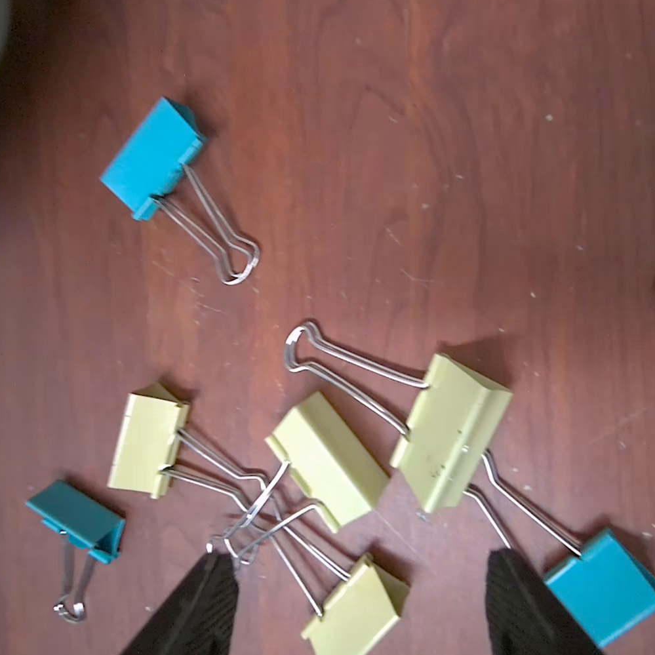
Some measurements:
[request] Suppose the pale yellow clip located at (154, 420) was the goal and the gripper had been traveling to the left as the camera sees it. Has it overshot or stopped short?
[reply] Stopped short.
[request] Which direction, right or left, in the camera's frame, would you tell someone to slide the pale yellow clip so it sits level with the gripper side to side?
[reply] Right.
